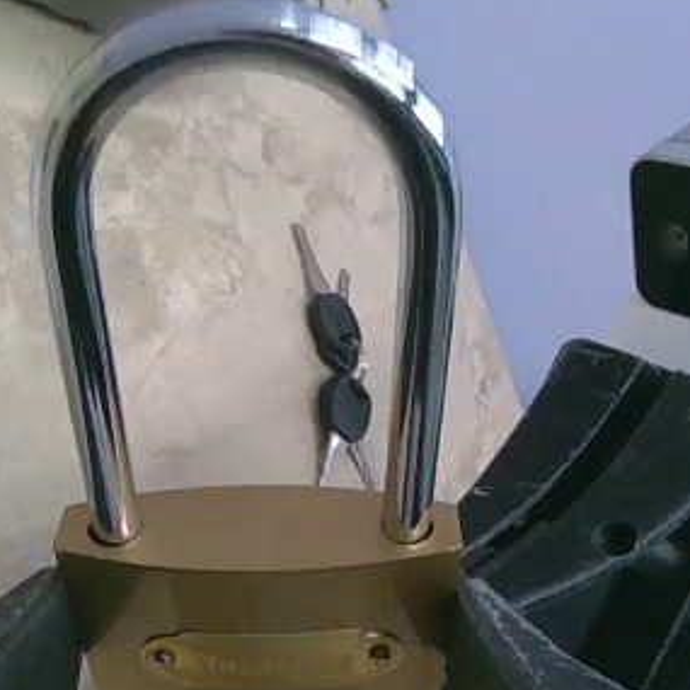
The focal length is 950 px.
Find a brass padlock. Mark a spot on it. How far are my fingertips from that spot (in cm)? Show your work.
Where the fingertips would meet: at (263, 606), depth ≈ 14.8 cm
Brass padlock: at (248, 613), depth ≈ 13.2 cm
Ahead = object depth − fingertip depth = 13.2 − 14.8 = -1.6 cm
Right of the fingertips ≈ -0.1 cm
Down from the fingertips ≈ -0.2 cm
Total distance = √(ahead² + right² + down²) = √((-1.6)² + (-0.1)² + (-0.2)²) = 1.6 cm
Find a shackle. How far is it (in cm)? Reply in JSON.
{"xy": [269, 32], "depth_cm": 8.8}
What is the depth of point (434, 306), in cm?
10.5
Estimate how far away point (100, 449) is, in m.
0.120
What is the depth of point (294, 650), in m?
0.135
